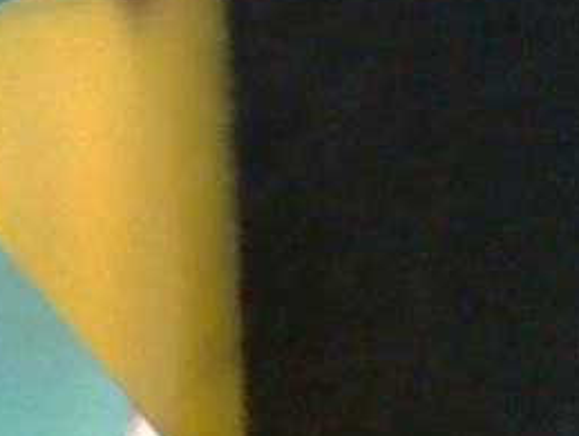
- Depth of the point at (557, 334) from the viewer?
- 5.0 cm
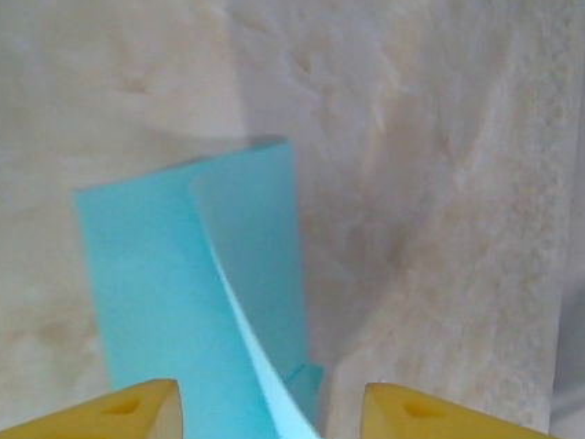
- Depth of the point at (198, 81) from the viewer?
- 18.3 cm
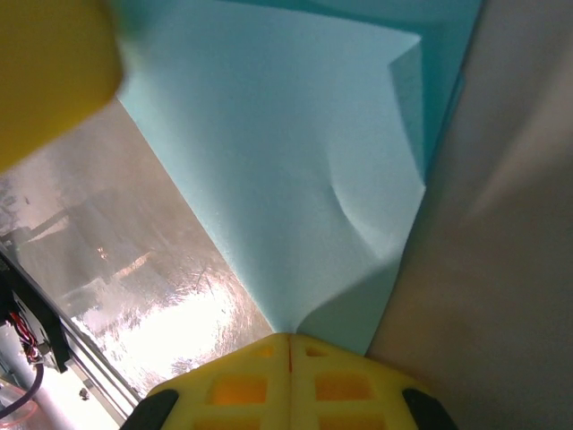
- Depth of the point at (260, 112) from the viewer?
- 7.0 cm
